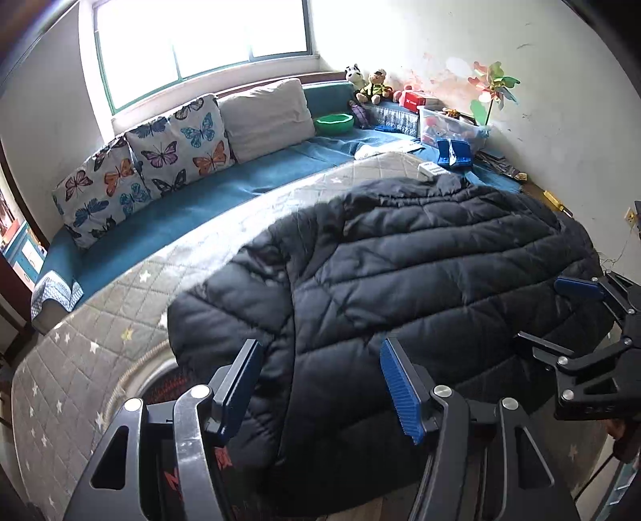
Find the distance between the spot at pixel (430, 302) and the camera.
roughly 6.7 in
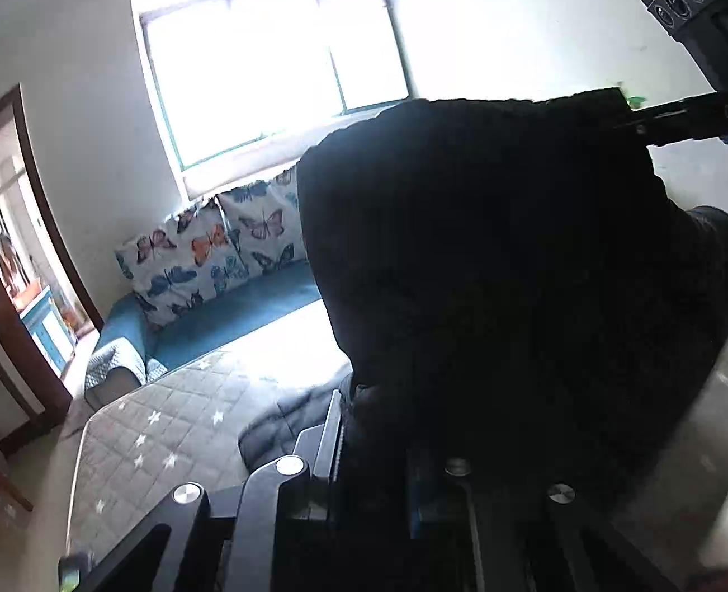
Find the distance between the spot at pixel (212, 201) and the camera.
roughly 76.3 in
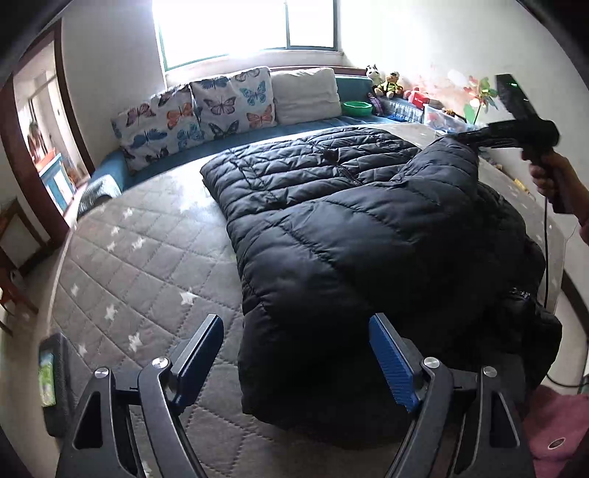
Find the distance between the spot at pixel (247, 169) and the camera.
roughly 14.5 in
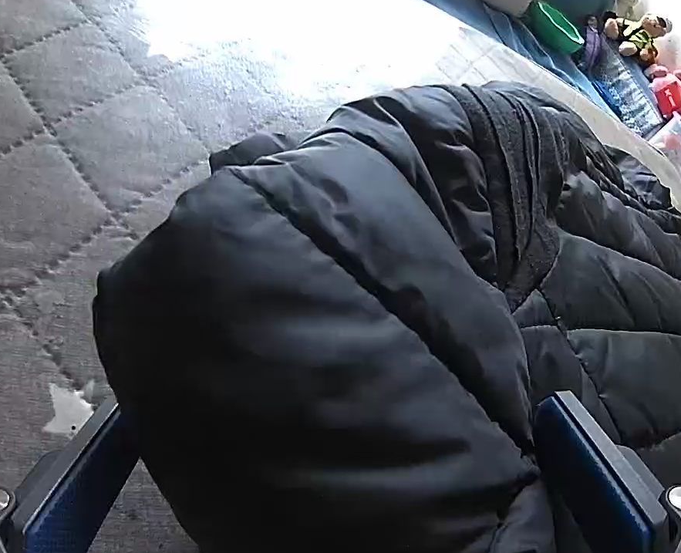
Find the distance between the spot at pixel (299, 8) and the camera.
roughly 12.6 in
